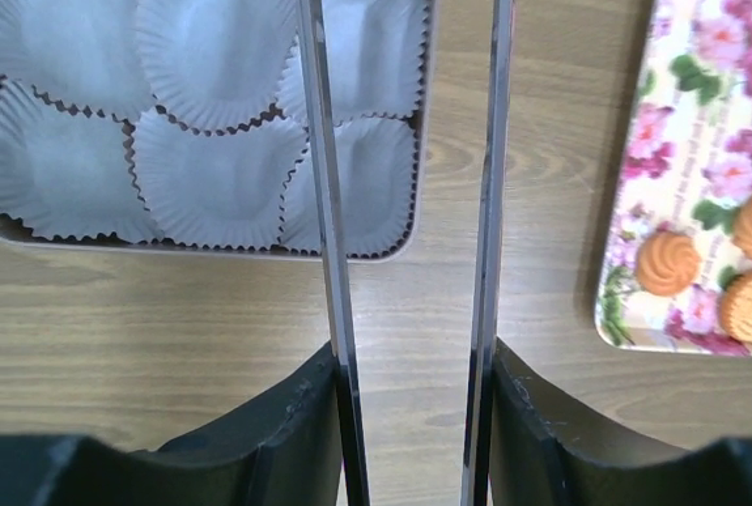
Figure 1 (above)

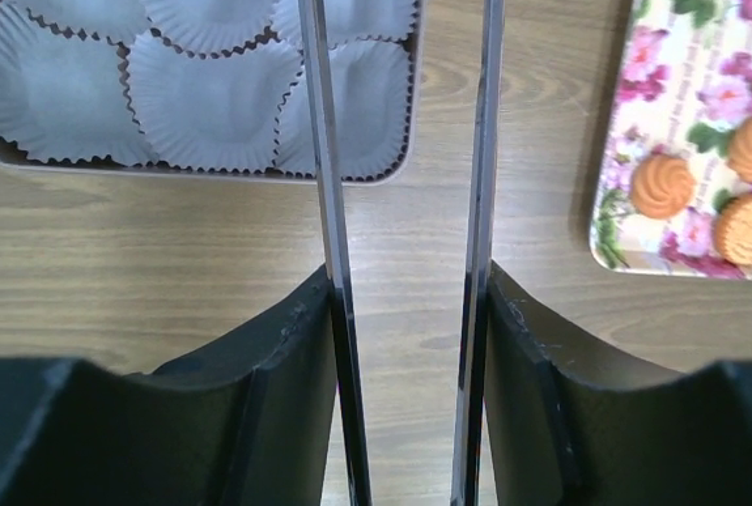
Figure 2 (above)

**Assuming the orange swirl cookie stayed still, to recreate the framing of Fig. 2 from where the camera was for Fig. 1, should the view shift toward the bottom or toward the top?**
Toward the bottom

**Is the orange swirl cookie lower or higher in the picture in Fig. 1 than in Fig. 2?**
Lower

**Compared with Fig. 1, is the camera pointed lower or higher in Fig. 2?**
Lower

